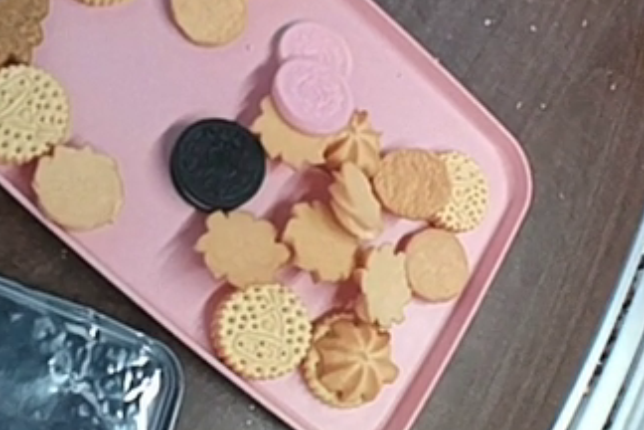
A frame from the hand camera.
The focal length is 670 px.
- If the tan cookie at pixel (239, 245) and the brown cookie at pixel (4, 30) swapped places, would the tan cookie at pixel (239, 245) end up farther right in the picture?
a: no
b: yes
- a
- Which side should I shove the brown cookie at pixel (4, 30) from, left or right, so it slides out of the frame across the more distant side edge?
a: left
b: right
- a
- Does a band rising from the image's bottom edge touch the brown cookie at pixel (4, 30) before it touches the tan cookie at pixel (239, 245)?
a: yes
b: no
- b
